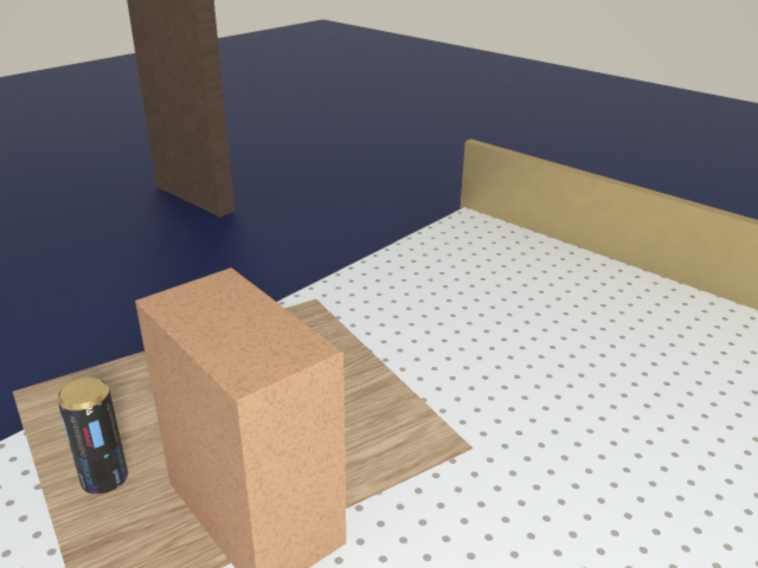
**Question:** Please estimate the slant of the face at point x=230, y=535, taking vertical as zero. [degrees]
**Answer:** 0

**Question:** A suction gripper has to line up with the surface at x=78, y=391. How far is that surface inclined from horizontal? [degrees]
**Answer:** 0

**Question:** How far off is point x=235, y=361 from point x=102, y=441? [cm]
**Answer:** 26.1

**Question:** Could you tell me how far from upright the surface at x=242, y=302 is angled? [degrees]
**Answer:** 90

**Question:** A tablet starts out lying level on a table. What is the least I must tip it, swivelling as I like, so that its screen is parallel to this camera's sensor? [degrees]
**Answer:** 60

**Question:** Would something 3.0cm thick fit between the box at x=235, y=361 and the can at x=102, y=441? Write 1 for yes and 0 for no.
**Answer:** 1

